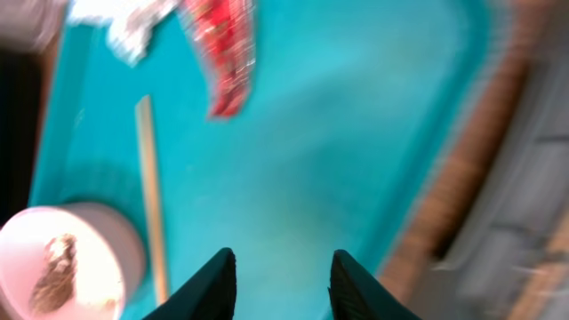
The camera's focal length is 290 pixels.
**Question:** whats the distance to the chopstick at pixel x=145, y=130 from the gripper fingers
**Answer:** 198 mm.

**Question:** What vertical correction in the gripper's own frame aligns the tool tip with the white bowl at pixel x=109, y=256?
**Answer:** 88 mm down.

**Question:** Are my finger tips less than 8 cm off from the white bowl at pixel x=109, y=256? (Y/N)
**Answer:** N.

